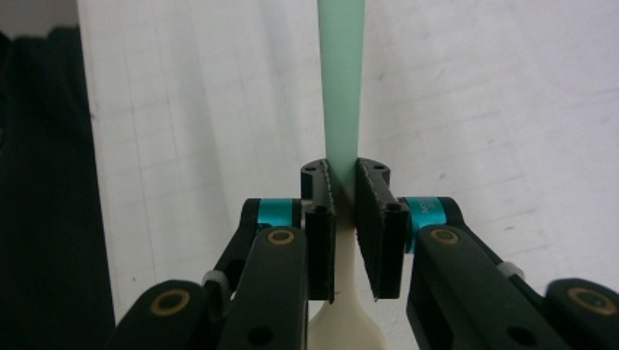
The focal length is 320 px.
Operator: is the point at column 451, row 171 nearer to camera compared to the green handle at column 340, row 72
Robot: no
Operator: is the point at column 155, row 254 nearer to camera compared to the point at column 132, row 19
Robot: yes
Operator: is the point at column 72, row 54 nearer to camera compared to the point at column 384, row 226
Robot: no
